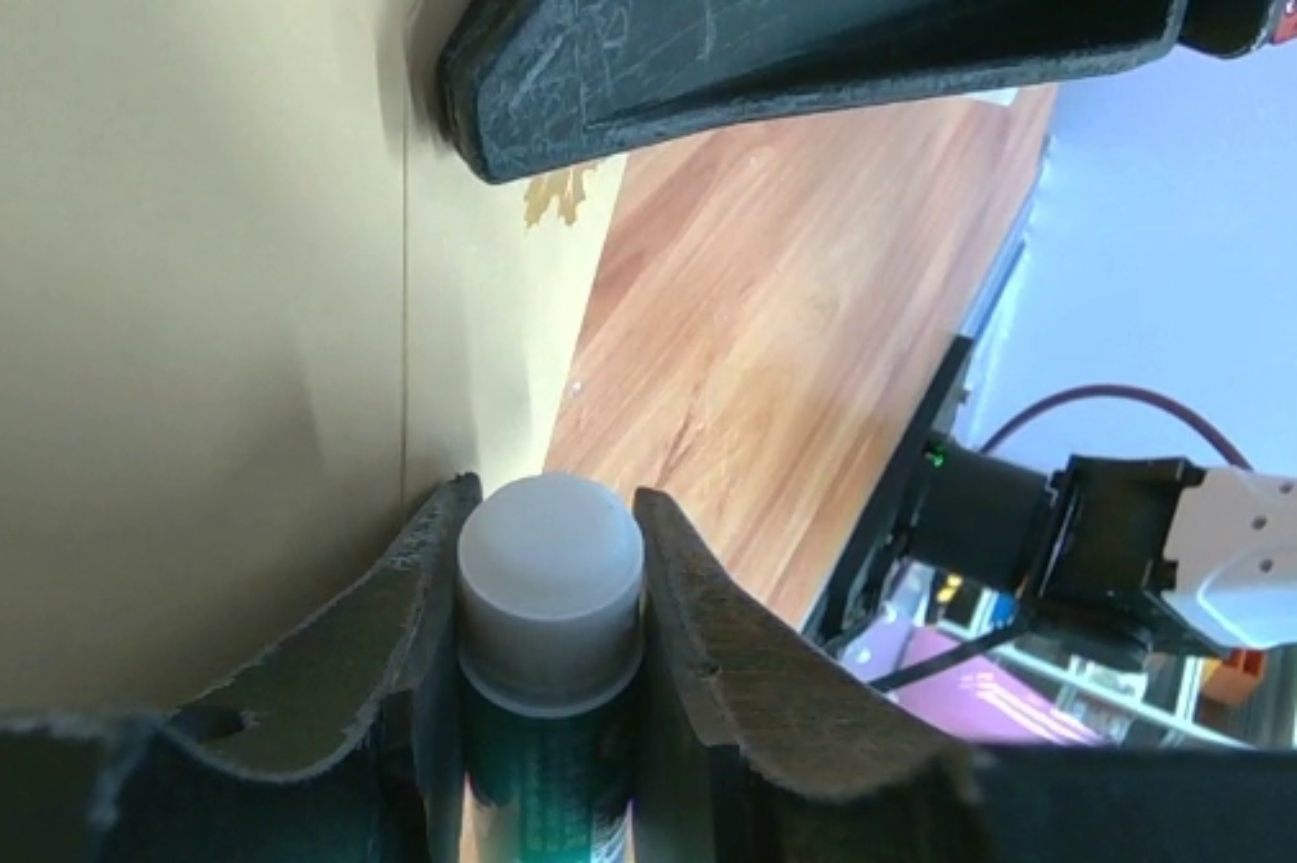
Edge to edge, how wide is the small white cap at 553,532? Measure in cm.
1.6 centimetres
